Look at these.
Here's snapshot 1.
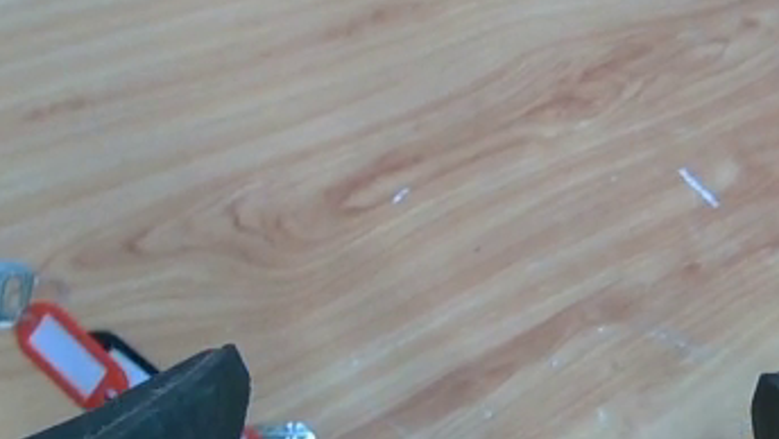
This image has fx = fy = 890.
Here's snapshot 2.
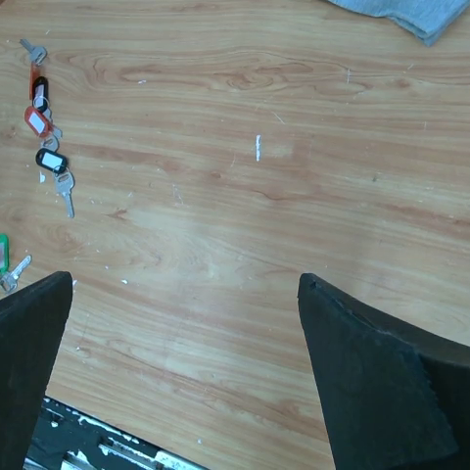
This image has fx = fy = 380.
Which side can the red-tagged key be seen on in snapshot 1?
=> left
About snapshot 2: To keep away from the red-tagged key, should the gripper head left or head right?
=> right
